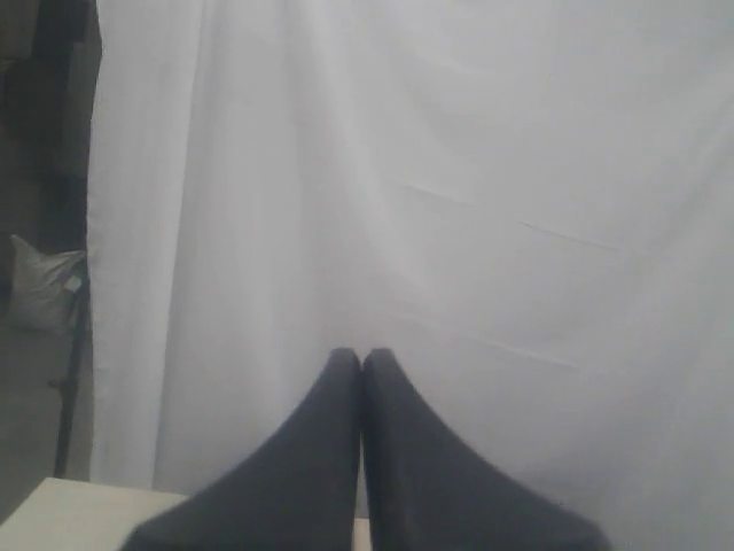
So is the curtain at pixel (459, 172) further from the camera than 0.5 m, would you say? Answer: yes
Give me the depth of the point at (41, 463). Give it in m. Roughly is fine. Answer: 2.26 m.
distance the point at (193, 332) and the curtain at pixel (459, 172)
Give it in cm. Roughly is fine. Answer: Roughly 58 cm.
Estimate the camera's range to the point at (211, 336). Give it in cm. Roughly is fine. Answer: Roughly 107 cm from the viewpoint.
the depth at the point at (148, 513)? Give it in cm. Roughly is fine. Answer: Close to 73 cm.
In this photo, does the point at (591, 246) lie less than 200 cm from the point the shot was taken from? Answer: yes
